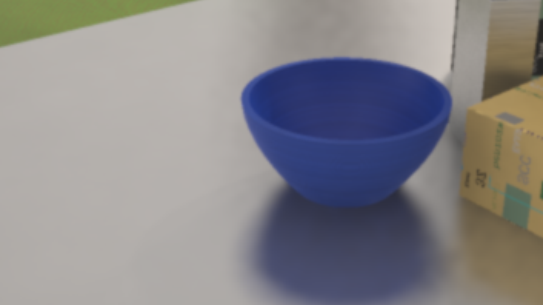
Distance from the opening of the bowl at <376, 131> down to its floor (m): 0.055
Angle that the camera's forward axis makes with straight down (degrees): 62
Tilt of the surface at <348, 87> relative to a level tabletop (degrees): 69
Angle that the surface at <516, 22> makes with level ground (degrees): 90
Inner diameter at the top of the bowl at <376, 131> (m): 0.121
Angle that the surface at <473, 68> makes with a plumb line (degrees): 0
